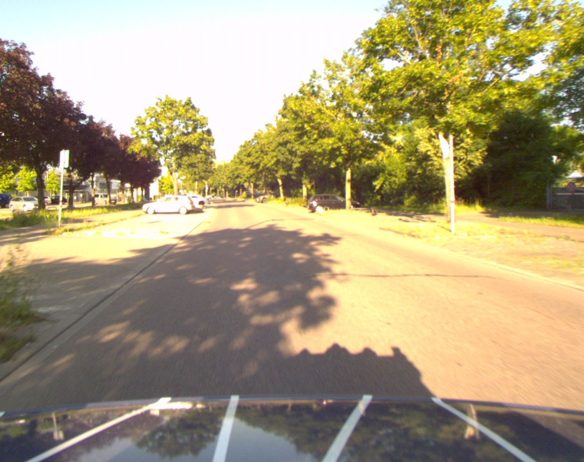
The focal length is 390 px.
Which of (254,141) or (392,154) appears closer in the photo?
(392,154)

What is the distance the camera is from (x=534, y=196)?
1085 inches

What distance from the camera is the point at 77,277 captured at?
25.1 feet

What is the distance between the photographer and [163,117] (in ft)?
109

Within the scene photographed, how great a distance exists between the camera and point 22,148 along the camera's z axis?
23.4 metres

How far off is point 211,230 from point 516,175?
73.4 ft

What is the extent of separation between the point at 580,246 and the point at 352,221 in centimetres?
1164

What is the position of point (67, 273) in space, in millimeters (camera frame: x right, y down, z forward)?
(-4867, 922, 7884)

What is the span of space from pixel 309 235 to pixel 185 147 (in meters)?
20.7

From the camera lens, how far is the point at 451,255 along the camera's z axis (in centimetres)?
1132

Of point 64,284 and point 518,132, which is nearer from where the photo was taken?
point 64,284

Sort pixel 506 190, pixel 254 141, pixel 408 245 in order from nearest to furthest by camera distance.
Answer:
pixel 408 245
pixel 506 190
pixel 254 141

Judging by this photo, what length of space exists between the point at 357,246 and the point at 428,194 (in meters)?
23.1

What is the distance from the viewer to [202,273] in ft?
27.6

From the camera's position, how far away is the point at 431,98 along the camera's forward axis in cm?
1506

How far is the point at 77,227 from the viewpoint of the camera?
17074mm

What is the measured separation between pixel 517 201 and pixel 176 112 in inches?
1009

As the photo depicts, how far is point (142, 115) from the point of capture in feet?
102

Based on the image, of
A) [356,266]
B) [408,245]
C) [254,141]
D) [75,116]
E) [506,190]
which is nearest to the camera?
[356,266]

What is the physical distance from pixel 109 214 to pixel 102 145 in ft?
48.6

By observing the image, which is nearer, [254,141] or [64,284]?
[64,284]

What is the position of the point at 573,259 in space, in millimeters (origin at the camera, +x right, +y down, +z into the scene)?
(6562, 624, 10567)

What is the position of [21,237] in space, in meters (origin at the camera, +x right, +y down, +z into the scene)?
(-9.83, 0.27, 12.94)
